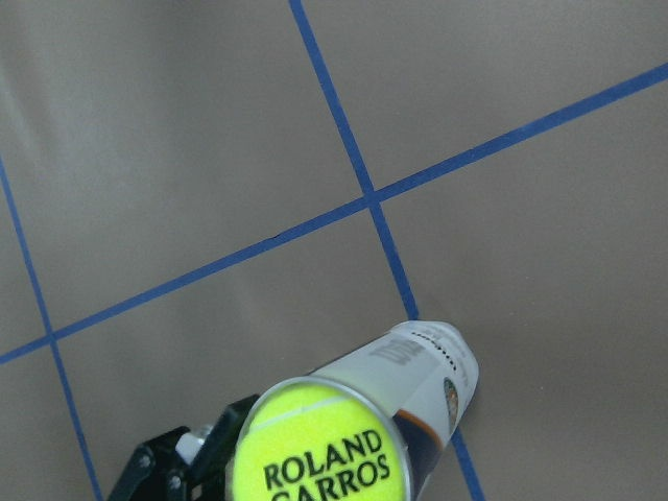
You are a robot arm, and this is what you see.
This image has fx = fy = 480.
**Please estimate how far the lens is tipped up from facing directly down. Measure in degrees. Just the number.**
22

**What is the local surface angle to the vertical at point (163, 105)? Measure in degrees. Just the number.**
90

